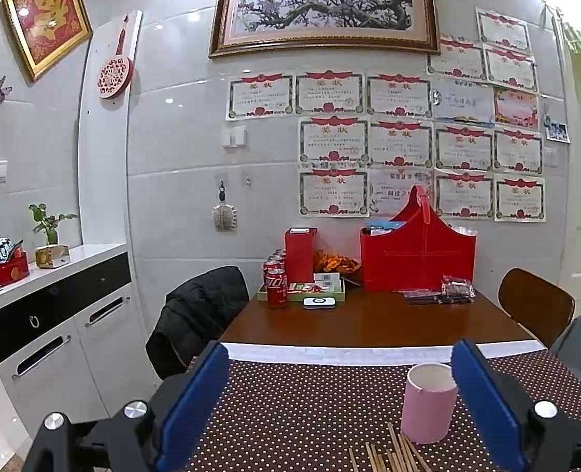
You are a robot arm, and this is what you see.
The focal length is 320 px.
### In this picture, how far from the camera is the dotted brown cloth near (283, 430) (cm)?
It's about 44.8 centimetres away.

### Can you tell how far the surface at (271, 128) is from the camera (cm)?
Somewhere near 123.9 centimetres.

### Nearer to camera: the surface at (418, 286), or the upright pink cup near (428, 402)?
Closer: the upright pink cup near (428, 402)

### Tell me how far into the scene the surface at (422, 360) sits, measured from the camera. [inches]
Close to 24.2 inches.

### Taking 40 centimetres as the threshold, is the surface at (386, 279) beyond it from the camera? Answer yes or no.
yes

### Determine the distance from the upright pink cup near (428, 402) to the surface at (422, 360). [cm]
I'd say 27.2 centimetres.

